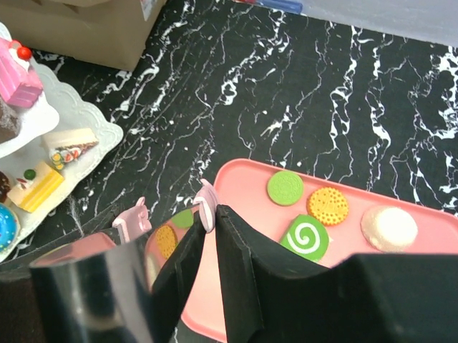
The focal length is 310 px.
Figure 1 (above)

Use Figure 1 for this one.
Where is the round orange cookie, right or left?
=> Right
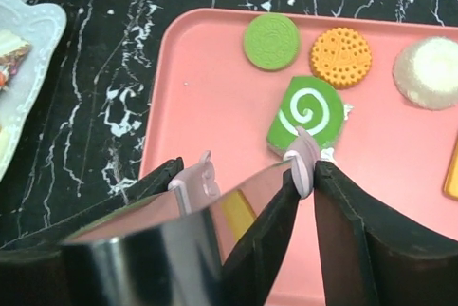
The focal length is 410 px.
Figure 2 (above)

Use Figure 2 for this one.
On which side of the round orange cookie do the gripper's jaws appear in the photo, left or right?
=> Left
